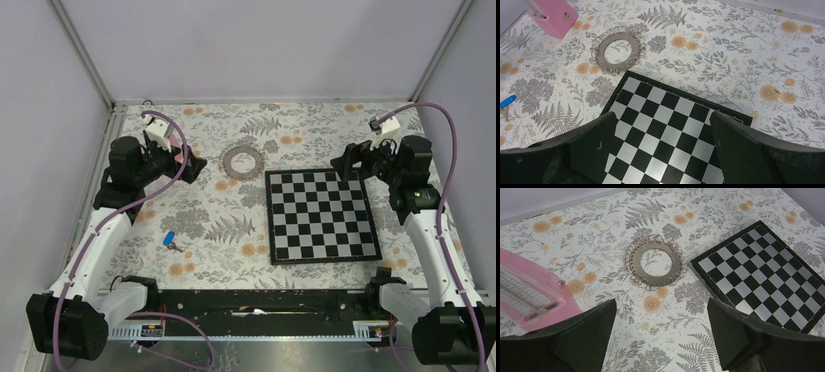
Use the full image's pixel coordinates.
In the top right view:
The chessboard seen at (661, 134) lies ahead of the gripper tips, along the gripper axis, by 0.080 m.
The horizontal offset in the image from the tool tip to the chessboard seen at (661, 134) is 0.006 m left.
